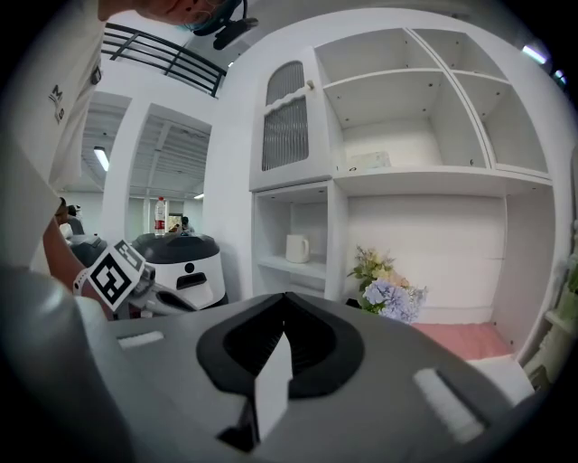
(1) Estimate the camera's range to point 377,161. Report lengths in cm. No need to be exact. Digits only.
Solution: 33
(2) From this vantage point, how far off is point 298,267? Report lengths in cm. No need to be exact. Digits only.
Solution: 41
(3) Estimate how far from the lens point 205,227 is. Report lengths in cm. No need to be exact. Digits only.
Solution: 129
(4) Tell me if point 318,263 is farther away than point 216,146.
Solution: no
